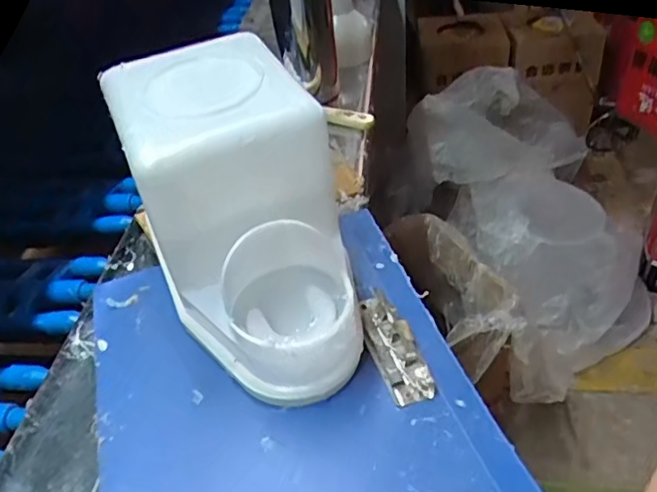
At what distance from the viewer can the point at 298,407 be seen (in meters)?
0.403

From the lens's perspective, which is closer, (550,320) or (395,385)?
(395,385)

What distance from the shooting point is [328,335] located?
1.225 ft

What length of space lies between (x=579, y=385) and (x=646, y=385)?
0.574 ft

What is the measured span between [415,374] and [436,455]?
2.36 inches

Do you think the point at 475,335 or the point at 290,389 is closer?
the point at 290,389

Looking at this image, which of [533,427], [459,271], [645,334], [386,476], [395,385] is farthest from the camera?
[645,334]

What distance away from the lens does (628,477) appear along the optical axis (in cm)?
109.4

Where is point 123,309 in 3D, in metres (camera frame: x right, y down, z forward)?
(-0.174, 0.054, 0.483)

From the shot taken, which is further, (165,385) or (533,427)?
(533,427)

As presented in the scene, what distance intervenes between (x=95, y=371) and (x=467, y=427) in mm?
282

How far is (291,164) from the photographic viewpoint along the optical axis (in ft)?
1.287

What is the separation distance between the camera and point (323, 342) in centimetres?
37.1

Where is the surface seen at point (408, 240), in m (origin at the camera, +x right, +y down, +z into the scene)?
(0.152, -0.010, 1.092)

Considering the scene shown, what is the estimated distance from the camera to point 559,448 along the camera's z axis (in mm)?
1171

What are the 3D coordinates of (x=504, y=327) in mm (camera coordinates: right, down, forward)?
(274, 128, 892)

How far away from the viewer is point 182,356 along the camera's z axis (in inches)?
17.28

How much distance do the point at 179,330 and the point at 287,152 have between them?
17.4 centimetres

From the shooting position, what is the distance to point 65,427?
40.9cm

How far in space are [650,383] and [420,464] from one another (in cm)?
116.2

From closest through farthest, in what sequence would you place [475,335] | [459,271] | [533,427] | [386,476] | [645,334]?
[386,476]
[475,335]
[459,271]
[533,427]
[645,334]

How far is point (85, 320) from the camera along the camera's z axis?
0.493 metres

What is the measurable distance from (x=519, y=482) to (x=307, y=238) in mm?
204
